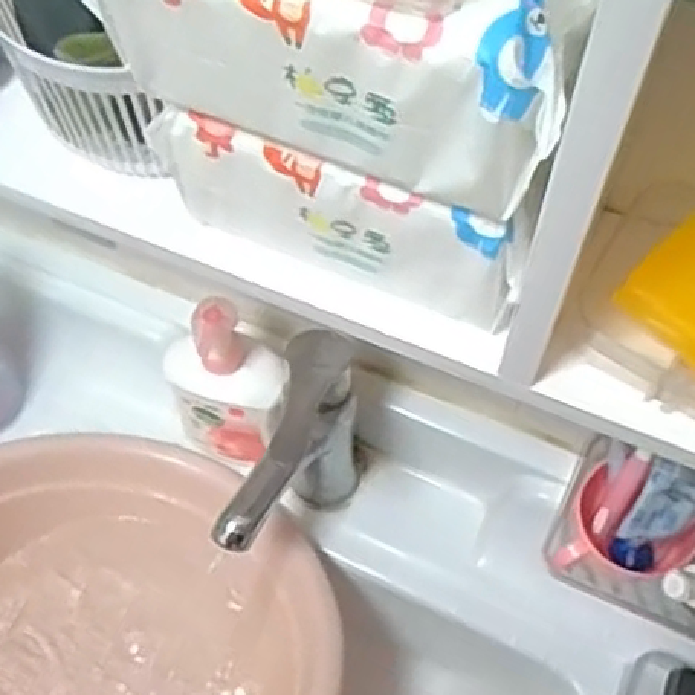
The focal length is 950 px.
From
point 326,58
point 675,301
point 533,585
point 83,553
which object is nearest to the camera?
point 326,58

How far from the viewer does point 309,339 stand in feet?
2.083

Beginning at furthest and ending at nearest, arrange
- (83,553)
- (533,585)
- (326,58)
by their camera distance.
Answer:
(83,553), (533,585), (326,58)

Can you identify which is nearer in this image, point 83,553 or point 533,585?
point 533,585

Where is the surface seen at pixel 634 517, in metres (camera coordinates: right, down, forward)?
(0.178, 0.105, 0.604)

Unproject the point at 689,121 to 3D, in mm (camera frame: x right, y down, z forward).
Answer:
(145, -96, 407)

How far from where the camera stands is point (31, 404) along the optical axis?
821mm

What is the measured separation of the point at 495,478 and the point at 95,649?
342 millimetres

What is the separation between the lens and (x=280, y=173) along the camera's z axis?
0.379m

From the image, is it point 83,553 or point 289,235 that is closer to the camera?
point 289,235

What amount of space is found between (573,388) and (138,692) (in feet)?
1.580

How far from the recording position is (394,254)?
39.3cm

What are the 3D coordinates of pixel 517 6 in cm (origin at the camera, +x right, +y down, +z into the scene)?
(4.9, -9.9, 27.5)

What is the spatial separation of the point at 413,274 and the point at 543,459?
0.361 m

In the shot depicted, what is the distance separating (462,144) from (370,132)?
34mm

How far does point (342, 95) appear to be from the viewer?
31.4 cm

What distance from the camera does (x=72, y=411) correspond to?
0.846 m

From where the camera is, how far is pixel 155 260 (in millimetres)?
761

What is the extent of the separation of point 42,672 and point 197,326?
0.317 metres

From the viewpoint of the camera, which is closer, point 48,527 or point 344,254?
point 344,254

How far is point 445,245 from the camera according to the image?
37.2 cm

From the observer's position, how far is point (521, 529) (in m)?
0.732
